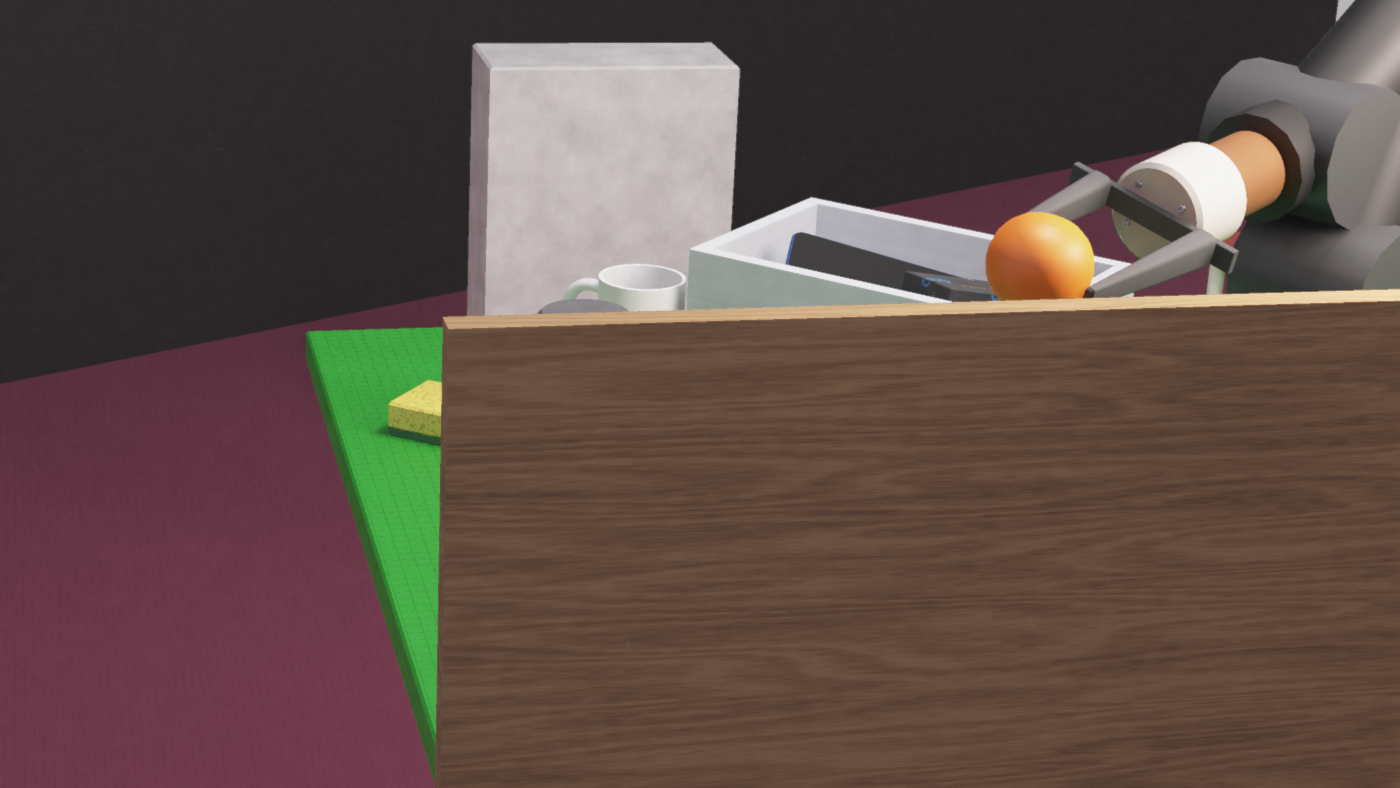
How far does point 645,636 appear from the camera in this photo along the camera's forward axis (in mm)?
1452

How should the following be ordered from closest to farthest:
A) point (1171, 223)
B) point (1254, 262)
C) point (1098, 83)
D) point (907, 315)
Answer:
point (907, 315)
point (1171, 223)
point (1254, 262)
point (1098, 83)

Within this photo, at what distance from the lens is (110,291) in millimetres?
4853

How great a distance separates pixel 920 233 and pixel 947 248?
2.7 cm

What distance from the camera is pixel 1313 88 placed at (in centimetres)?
177.6

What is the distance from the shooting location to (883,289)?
2017 mm

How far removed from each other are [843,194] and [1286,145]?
14.251 ft

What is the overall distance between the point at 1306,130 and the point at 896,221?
1.671ft

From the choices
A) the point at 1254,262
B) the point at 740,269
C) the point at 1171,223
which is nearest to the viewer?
the point at 1171,223

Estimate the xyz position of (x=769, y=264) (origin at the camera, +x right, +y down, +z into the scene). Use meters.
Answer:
(0.055, -0.102, 2.064)

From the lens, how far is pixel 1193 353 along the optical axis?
1.473 m

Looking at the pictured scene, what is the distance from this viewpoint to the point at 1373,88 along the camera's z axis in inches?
69.50

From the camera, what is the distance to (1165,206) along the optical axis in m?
1.678

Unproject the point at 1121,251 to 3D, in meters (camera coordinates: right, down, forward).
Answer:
(0.951, -0.321, 5.918)

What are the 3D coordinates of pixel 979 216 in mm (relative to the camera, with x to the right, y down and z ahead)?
(653, -415, 6134)

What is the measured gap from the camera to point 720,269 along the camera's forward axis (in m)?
2.083

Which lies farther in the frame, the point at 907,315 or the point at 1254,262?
the point at 1254,262

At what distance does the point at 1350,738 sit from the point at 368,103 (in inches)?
147.87

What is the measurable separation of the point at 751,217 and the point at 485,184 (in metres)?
2.117

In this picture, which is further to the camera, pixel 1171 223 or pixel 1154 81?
pixel 1154 81

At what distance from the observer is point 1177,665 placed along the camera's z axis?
60.73 inches

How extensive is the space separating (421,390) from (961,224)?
162.75 inches

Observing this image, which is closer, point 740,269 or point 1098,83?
point 740,269
